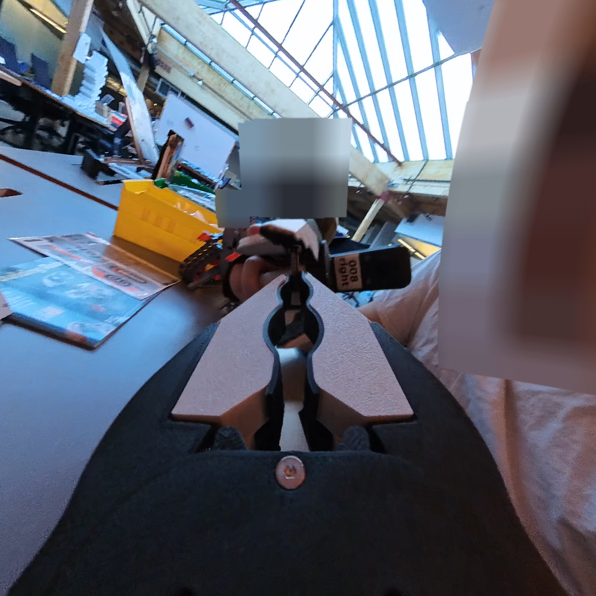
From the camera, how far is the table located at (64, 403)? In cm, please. In camera coordinates, the table located at (64, 403) has a depth of 17.8 centimeters.
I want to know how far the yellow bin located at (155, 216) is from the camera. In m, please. From the viewpoint of this photo, the yellow bin located at (155, 216) is 0.475 meters away.
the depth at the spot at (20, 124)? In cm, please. Measured from the camera, the spot at (20, 124) is 320.6 centimeters away.
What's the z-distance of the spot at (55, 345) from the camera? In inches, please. Looking through the camera, the spot at (55, 345) is about 8.4 inches away.
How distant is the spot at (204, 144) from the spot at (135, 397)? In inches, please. The Euclidean distance from the spot at (135, 397) to the spot at (204, 144) measures 162.0 inches.
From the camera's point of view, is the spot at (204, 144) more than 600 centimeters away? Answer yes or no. No
